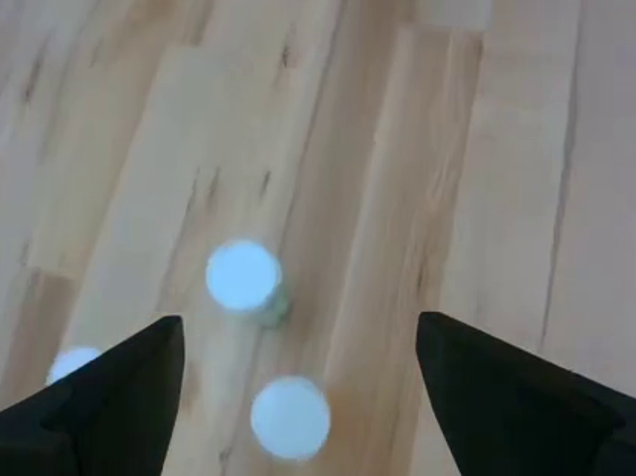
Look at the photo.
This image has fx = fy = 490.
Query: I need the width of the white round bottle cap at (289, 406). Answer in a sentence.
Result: A gripper closing on the white round bottle cap at (289, 406) needs an opening of about 1.0 inches.
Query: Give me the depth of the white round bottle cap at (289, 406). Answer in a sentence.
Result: The distance between the lens and the white round bottle cap at (289, 406) is 6.4 inches.
